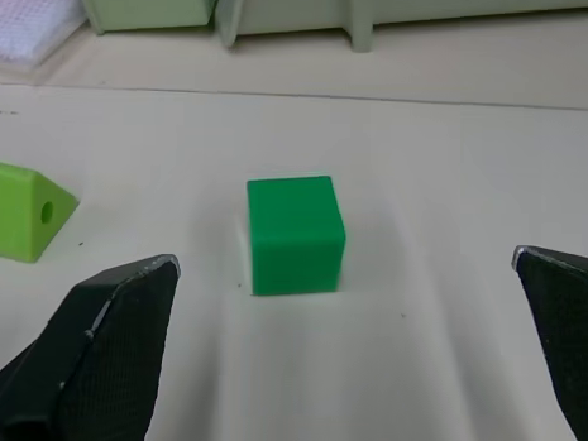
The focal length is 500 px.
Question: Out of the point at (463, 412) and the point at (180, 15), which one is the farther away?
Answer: The point at (180, 15)

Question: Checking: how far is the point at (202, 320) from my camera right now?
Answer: 15.8 centimeters

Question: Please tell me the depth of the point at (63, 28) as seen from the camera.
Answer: 28.2 centimeters

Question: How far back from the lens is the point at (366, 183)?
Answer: 20.9 centimeters

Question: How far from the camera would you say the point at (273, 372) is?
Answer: 14.6 centimeters

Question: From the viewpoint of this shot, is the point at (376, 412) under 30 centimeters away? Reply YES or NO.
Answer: YES

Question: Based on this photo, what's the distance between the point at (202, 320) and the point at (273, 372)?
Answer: 2.9 centimeters

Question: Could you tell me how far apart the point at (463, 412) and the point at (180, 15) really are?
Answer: 26.4 centimeters

